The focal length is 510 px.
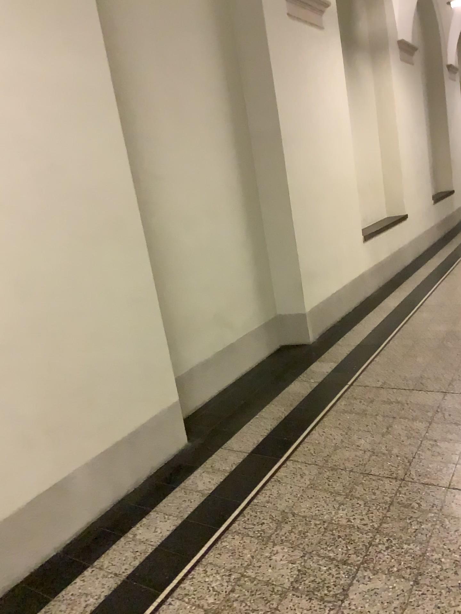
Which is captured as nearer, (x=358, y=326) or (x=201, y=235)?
(x=201, y=235)

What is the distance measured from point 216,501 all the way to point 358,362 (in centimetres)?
189

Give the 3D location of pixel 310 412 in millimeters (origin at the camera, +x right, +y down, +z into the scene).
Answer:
(514, 720, 3271)

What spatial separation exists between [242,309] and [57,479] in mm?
2205

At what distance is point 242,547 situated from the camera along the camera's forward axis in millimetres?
2127

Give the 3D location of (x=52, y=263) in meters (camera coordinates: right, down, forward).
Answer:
(-0.81, -0.17, 2.34)

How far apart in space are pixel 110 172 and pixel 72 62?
540 millimetres

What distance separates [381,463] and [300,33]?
379cm

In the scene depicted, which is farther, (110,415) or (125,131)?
(125,131)

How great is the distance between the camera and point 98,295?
2.58 meters

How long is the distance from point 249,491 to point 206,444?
62cm

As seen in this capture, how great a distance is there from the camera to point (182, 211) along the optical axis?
3568mm

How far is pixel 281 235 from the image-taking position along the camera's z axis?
175 inches

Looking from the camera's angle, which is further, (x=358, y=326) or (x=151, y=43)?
(x=358, y=326)

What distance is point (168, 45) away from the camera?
11.3ft

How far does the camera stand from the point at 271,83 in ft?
13.6

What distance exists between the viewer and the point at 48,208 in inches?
91.6

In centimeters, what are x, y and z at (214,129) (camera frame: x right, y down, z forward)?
(-12, -131, 392)

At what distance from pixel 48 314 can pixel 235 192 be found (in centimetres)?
225

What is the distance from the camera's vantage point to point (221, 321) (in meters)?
3.94

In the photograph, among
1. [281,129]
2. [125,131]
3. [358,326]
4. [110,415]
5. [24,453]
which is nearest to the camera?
[24,453]

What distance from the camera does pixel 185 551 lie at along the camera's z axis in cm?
215

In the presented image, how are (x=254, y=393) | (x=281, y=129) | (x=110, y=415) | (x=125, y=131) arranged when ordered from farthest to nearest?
(x=281, y=129), (x=254, y=393), (x=125, y=131), (x=110, y=415)
